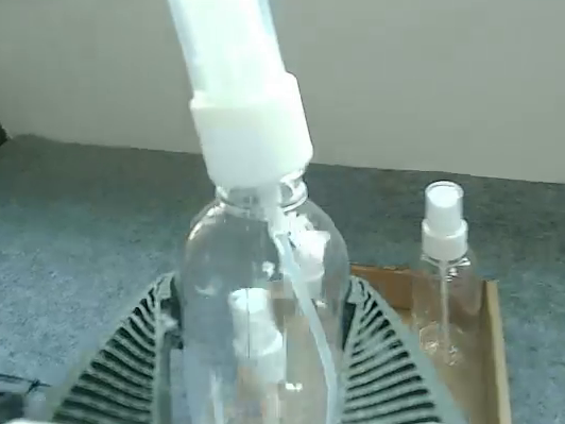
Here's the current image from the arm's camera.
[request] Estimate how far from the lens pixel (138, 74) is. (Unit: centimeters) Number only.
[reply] 54.8
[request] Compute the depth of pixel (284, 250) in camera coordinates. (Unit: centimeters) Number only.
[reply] 10.3
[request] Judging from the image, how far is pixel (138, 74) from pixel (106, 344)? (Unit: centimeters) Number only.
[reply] 50.6
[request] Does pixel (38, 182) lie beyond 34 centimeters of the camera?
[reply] Yes
